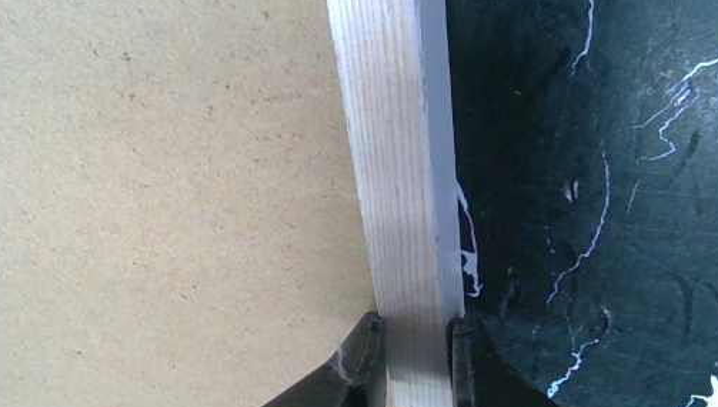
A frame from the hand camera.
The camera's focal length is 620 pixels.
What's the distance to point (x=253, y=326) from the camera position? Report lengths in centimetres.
16.3 centimetres, roughly.
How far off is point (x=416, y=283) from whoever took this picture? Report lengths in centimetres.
It's about 13.3 centimetres away.
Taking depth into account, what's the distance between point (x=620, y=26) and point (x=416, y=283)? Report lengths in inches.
I'd say 2.6 inches.
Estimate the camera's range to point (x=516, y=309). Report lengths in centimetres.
Close to 14.8 centimetres.
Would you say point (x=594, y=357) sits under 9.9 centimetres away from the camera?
no
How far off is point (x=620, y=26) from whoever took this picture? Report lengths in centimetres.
I'd estimate 10.8 centimetres.
